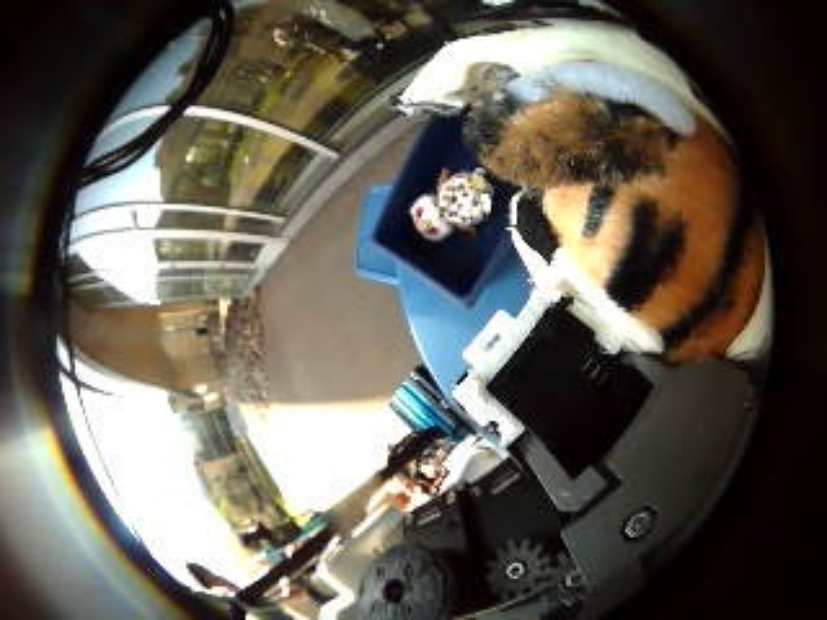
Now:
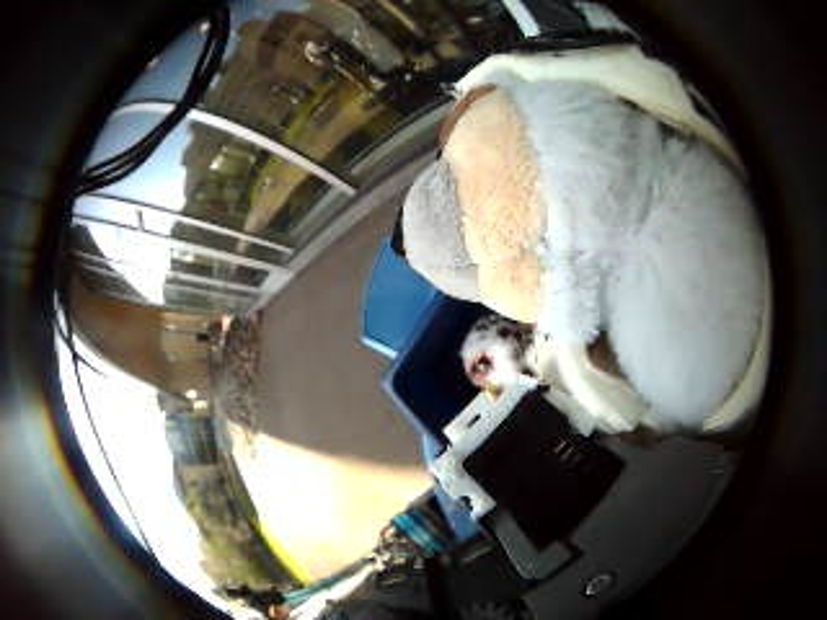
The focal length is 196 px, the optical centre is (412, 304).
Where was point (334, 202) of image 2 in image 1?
[319, 168]
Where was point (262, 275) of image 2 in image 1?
[256, 249]
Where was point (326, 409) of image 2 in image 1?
[333, 359]
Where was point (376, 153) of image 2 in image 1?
[355, 118]
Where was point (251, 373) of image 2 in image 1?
[257, 348]
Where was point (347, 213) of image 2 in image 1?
[333, 176]
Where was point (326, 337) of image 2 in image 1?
[325, 292]
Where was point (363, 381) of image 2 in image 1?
[362, 324]
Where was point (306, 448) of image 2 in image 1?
[318, 404]
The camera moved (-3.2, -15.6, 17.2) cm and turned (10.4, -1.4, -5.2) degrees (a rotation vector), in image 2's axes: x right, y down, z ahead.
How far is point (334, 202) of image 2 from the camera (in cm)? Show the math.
Same point in image 1: (319, 168)
Lens distortion: too large to triangulate
Estimated depth ≈ 156.4 cm
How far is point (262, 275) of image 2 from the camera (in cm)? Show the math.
Same point in image 1: (256, 249)
Lens distortion: too large to triangulate
Estimated depth ≈ 241.2 cm
